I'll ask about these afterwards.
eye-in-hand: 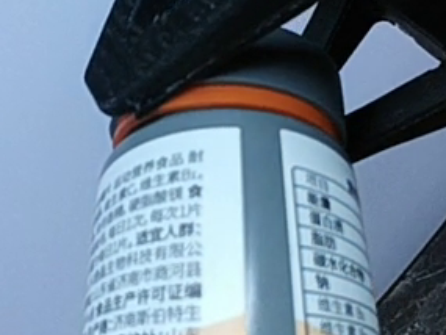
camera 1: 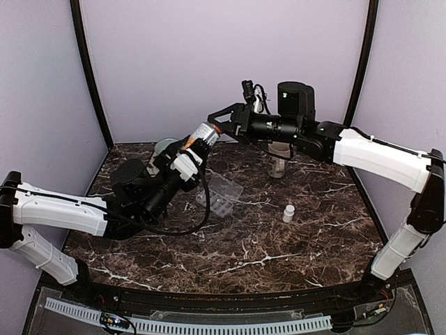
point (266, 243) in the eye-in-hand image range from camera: 0.08m
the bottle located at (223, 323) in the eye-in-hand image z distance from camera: 0.07m
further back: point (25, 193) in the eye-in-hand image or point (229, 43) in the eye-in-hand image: point (25, 193) in the eye-in-hand image
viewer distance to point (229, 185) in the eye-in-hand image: 0.08m
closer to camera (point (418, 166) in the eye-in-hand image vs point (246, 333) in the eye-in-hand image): point (246, 333) in the eye-in-hand image
